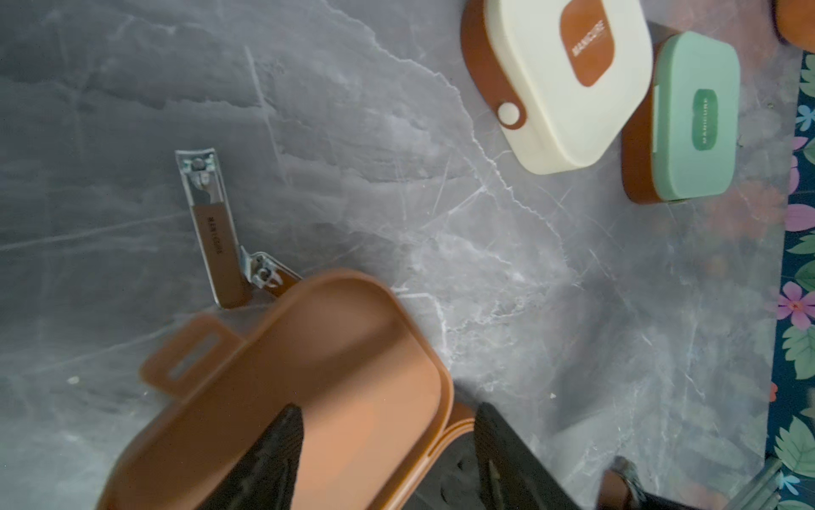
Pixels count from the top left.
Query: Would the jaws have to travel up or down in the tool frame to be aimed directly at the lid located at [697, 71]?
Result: up
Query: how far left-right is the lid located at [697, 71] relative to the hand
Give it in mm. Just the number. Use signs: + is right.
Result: 216
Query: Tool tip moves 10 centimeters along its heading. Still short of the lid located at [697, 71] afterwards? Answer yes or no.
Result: Yes
